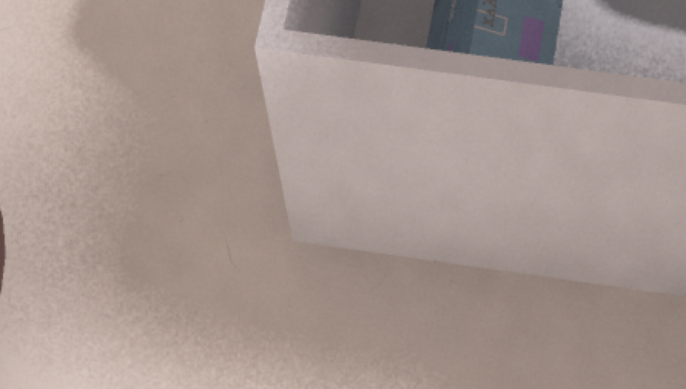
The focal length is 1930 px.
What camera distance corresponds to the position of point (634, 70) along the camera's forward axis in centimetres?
88.3

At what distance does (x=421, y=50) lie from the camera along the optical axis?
702 mm

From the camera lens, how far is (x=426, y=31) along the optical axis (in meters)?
0.898

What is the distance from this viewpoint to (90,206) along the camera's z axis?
872 millimetres
